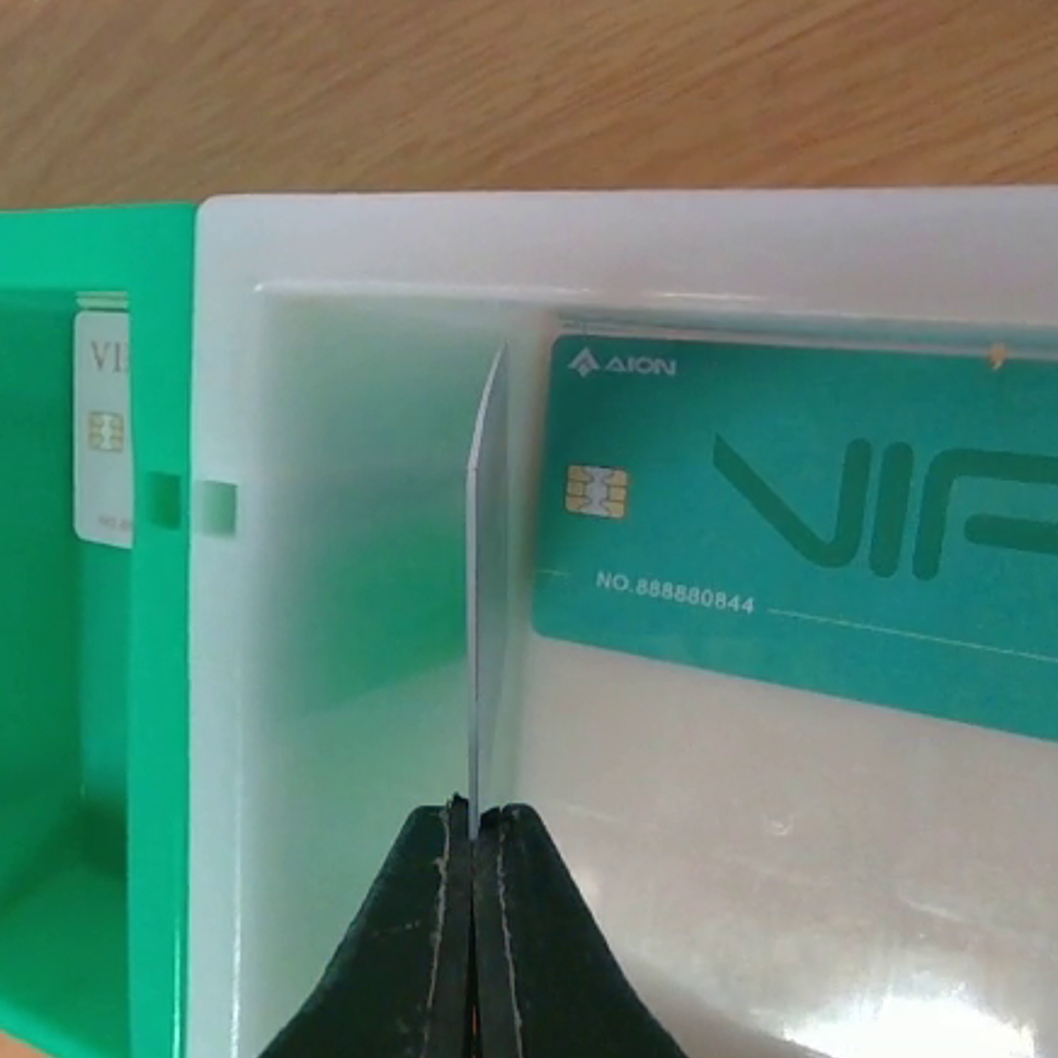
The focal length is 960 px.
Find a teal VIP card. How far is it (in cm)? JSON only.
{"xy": [928, 535], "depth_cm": 14.2}
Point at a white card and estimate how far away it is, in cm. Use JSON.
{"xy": [103, 425], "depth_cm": 22.1}
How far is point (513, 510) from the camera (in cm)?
17.3
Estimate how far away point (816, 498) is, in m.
0.149
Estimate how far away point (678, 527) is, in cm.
16.0
